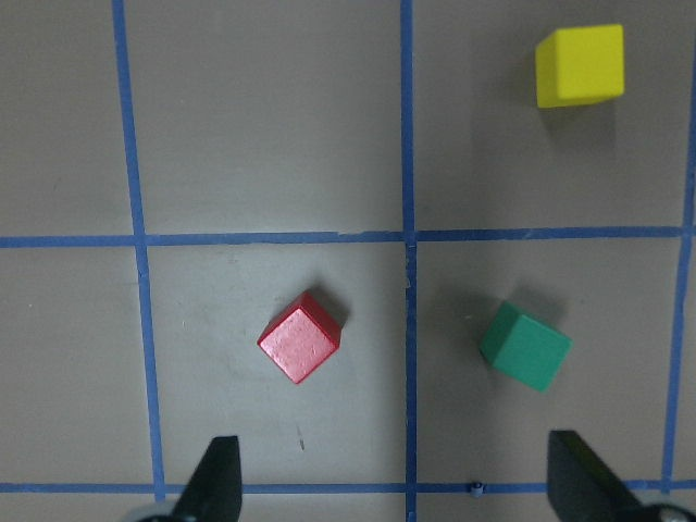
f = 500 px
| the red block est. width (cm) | 6.2 |
